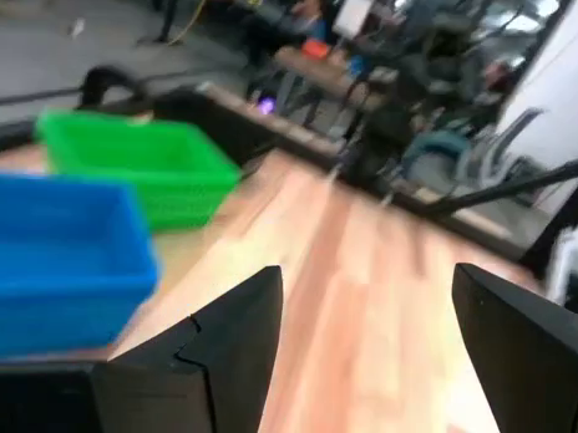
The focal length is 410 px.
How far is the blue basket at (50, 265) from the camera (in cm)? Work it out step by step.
True span ≈ 12.1 cm
Edges: (42, 178), (42, 352)
Span in pixels = 352 − 178 = 174 px
Depth = focal length × true span / span in pixels = 410 × 12.1 / 174 = 28.5 cm
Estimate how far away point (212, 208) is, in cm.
42.4
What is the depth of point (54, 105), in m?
2.39
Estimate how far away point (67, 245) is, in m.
0.32
